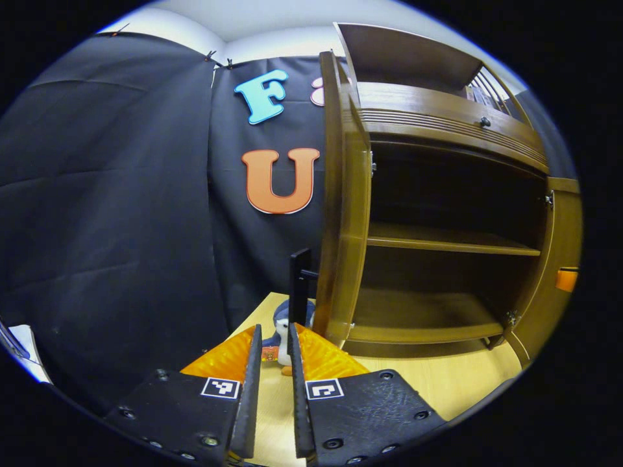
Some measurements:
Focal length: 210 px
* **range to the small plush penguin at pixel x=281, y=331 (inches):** 14.3
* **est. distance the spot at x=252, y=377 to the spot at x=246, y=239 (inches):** 30.3
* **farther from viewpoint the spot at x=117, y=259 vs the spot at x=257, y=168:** spot at x=257, y=168
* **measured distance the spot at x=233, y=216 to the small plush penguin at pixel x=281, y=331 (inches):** 22.1
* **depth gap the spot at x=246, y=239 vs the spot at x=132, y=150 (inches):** 16.8
